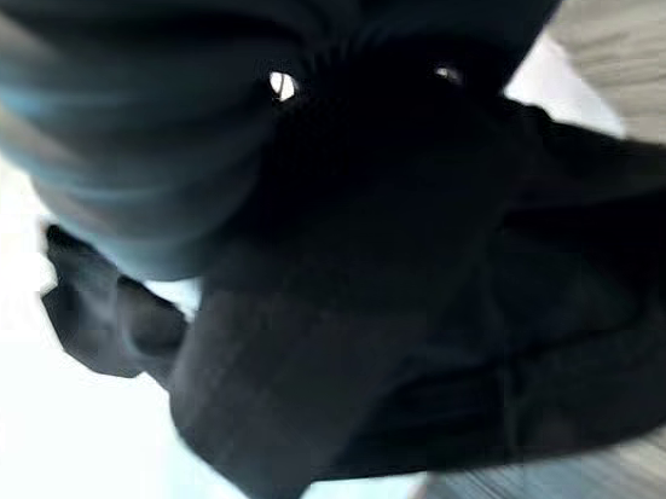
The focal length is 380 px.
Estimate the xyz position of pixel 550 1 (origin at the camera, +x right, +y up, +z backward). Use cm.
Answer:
(3.7, 4.2, -6.5)

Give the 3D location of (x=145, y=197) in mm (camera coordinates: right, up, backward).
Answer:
(-28, 8, -57)

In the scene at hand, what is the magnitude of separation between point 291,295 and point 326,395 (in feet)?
0.08

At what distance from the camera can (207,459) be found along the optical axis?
8.2 cm

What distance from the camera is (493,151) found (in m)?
0.07

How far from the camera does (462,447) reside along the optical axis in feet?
0.38

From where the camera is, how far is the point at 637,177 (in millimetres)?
94

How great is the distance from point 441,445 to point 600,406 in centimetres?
4.6

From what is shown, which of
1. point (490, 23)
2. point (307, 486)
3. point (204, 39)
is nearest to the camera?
point (204, 39)

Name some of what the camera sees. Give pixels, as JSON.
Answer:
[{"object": "black cloth", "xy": [422, 306]}]

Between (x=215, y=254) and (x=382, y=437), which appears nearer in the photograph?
(x=215, y=254)

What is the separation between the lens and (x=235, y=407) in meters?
0.08

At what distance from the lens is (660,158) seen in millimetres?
93

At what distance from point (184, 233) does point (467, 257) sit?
5.5 cm

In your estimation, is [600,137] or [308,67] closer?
[308,67]

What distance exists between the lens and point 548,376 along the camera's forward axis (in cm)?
10.9

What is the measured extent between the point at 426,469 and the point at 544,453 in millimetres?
35

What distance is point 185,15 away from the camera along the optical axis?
0.133 ft
